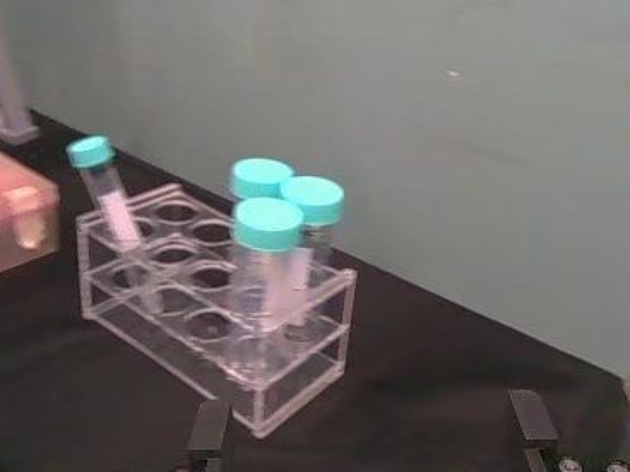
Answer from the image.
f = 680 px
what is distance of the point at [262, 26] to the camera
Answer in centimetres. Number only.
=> 97.9
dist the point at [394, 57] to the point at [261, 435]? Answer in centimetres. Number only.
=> 61.3
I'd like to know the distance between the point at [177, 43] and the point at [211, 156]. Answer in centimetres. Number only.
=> 19.7
